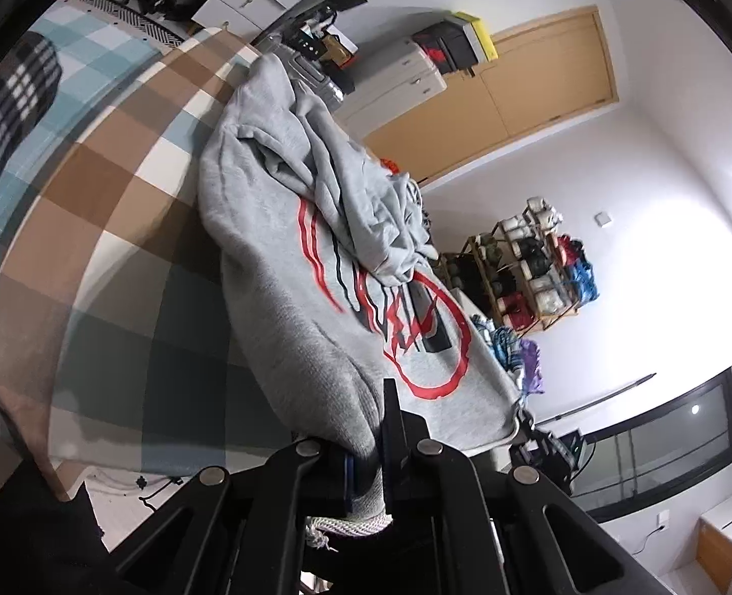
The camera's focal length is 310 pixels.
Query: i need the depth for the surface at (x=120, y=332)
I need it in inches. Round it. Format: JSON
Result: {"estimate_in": 6}
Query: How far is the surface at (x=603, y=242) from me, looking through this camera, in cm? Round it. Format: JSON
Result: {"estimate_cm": 140}
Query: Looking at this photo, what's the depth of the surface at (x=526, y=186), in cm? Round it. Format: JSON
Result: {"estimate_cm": 181}
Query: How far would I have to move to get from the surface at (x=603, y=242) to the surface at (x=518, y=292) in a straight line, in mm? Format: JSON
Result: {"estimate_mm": 684}
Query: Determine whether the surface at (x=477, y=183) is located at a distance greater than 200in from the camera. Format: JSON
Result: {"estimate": false}
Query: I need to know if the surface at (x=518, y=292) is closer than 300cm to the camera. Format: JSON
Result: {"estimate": true}
